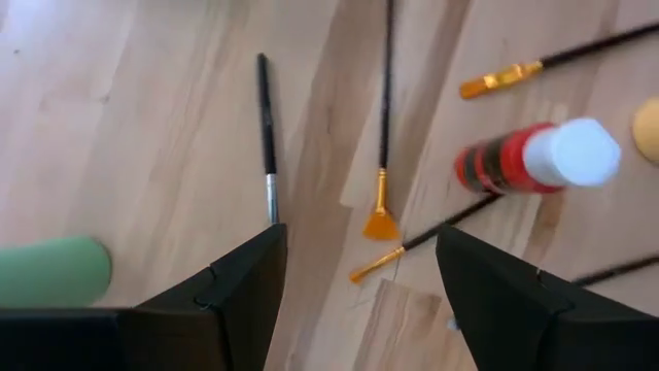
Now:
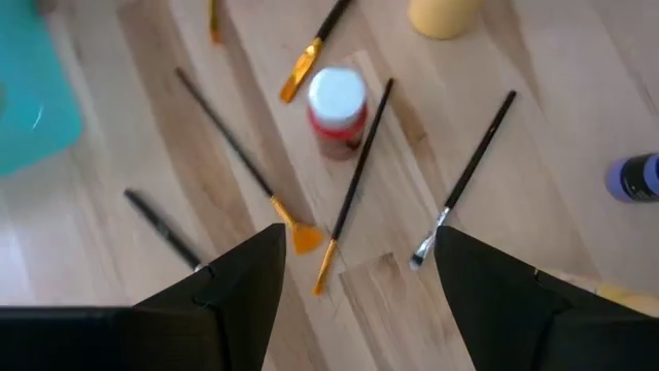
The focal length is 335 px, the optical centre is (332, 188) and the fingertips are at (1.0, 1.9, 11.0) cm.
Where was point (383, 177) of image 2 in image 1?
[488, 232]
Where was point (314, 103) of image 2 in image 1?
[550, 145]
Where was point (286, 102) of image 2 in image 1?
[462, 97]
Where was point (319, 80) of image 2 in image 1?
[574, 129]
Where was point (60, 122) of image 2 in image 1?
out of view
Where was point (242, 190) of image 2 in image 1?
[362, 138]
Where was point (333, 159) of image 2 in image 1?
[459, 180]
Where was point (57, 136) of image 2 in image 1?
out of view
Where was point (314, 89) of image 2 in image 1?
[563, 133]
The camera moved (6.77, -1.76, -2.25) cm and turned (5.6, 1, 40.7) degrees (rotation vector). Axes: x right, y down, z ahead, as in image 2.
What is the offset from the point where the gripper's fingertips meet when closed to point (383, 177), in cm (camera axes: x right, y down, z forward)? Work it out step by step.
Match in image 1: (488, 232)
Lens distortion: small
Corrected for the turn = (488, 232) rotated by (-5.6, -1, -40.7) degrees = (484, 152)
Disparity in x = 484 − 383 = 101 px
Pixels from centre = 484 − 332 = 152 px
Depth = (focal length × move right − pixels from centre × move ahead) ÷ disparity = (335 × 6.77 − 152 × (-2.25)) ÷ 101 = (2267.95 − (-342)) ÷ 101 = 2609.95 ÷ 101 = 25.8 cm
Right of the camera = (x − centre x) × depth ÷ focal length = (383 − 332) × 25.8 ÷ 335 = 3.9 cm
Down from the camera = (y − centre y) × depth ÷ focal length = (177 − 188) × 25.8 ÷ 335 = -0.8 cm
Offset = (right, down, depth) − fingertips = (3.9, -0.8, 25.8) − (1.0, 1.9, 11.0) = (2.9, -2.7, 14.8) cm
Between the fingers? no
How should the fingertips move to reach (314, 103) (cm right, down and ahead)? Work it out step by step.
Match in image 1: (550, 145)
Lens distortion: small
Corrected for the turn = (550, 145) rotated by (-5.6, -1, -40.7) degrees = (470, 51)
Disparity in x = 470 − 314 = 156 px
Pixels from centre = 470 − 332 = 138 px
Depth = (focal length × move right − pixels from centre × move ahead) ÷ disparity = (335 × 6.77 − 138 × (-2.25)) ÷ 156 = (2267.95 − (-310.5)) ÷ 156 = 2578.45 ÷ 156 = 16.5 cm
Right of the camera = (x − centre x) × depth ÷ focal length = (314 − 332) × 16.5 ÷ 335 = -0.9 cm
Down from the camera = (y − centre y) × depth ÷ focal length = (103 − 188) × 16.5 ÷ 335 = -4.2 cm
Offset = (right, down, depth) − fingertips = (-0.9, -4.2, 16.5) − (1.0, 1.9, 11.0) = (-1.9, -6.1, 5.5) cm
Between the fingers? no
